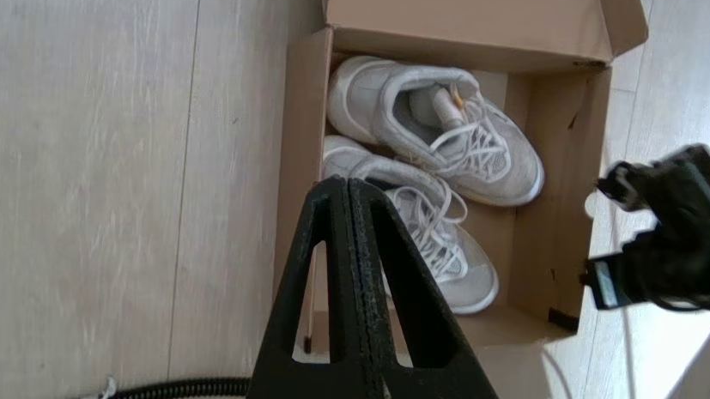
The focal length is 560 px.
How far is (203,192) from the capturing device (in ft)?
2.054

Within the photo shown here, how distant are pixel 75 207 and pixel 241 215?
182 millimetres

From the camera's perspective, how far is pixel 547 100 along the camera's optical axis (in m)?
0.739

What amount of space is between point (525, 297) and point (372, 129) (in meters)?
0.322

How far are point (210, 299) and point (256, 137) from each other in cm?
19.6

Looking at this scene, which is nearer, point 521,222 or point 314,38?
point 314,38

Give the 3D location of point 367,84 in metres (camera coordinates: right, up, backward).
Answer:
(0.010, 0.119, -0.597)

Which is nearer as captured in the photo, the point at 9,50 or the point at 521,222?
the point at 9,50

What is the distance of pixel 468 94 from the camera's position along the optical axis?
60.7 cm

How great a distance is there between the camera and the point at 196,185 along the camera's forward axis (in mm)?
622

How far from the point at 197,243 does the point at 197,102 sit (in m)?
0.159

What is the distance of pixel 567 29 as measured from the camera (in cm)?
65.4

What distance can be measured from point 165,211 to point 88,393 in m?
0.224

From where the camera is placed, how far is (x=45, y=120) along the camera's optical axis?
21.69 inches

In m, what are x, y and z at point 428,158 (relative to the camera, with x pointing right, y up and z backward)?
(0.074, 0.042, -0.600)

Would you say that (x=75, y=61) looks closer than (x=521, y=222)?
Yes

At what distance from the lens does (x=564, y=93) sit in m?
0.716

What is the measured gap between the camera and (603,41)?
0.670 m

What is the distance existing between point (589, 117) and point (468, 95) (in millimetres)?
169

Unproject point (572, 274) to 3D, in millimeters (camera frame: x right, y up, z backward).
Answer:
(252, -89, -687)

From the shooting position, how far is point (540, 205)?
0.739 m
